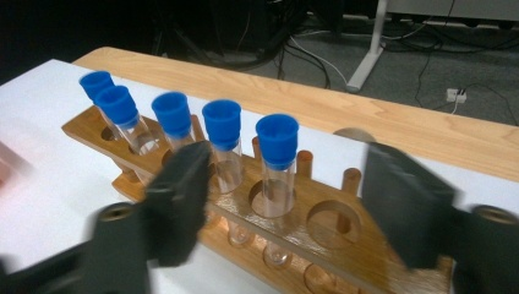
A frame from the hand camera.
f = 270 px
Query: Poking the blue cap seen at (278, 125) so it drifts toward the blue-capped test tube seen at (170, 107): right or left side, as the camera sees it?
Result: Right.
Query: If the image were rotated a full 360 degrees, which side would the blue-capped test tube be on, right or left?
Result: Left.
